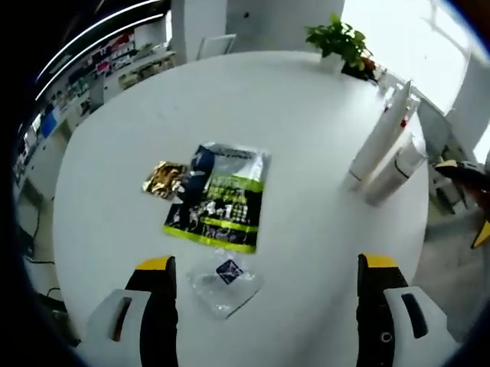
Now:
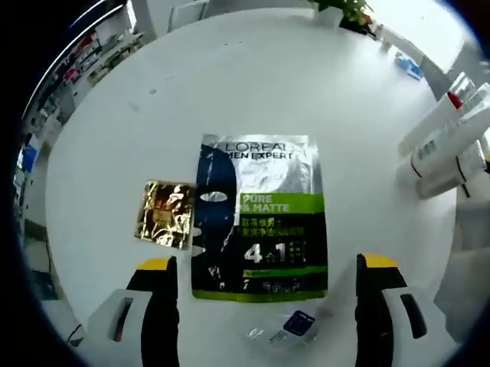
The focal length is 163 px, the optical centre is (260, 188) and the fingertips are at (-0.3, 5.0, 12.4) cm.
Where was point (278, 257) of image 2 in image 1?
[224, 212]
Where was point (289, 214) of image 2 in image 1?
[239, 189]
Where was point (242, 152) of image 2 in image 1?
[222, 153]
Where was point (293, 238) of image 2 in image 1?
[238, 203]
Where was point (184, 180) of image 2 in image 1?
[183, 162]
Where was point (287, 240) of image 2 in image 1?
[234, 204]
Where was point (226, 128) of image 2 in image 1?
[222, 139]
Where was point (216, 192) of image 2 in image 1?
[199, 171]
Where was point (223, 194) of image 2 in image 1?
[203, 172]
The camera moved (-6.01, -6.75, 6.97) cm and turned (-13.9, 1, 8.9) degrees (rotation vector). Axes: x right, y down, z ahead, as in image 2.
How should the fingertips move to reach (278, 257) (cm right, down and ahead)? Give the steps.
In image 1: (224, 212)
Lens distortion: small
Without the rotation = (224, 212) rotated by (13.9, -1, -8.9) degrees = (222, 178)
Parallax in y = 178 - 257 = -79 px
Pixels from centre = 178 - 188 = -10 px
Depth = (focal length * move down - pixels from centre * move ahead) / parallax = (163 * (-6.75) - (-10) * 6.97) / (-79) = (-1100.25 - (-69.7)) / (-79) = -1030.55 / (-79) = 13.0 cm
Right of the camera: about 1.5 cm
Down from the camera: about 5.9 cm
From the fingertips = (right, down, depth) - fingertips = (1.5, 5.9, 13.0) - (-0.3, 5.0, 12.4) = (1.8, 0.9, 0.6) cm
Between the fingers? maybe
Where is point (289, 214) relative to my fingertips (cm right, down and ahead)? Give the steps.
In image 1: (239, 189)
Lens distortion: small
Without the rotation = (239, 189) rotated by (13.9, -1, -8.9) degrees = (233, 152)
Parallax in y = 152 - 214 = -62 px
Pixels from centre = 152 - 188 = -36 px
Depth = (focal length * move down - pixels from centre * move ahead) / parallax = (163 * (-6.75) - (-36) * 6.97) / (-62) = (-1100.25 - (-250.92)) / (-62) = -849.33 / (-62) = 13.7 cm
Right of the camera = (x - centre x) * depth / focal length = (289 - 260) * 13.7 / 163 = 2.4 cm
Down from the camera = (y - centre y) * depth / focal length = (214 - 188) * 13.7 / 163 = 2.2 cm
From the fingertips = (right, down, depth) - fingertips = (2.4, 2.2, 13.7) - (-0.3, 5.0, 12.4) = (2.7, -2.8, 1.3) cm
Between the fingers? no
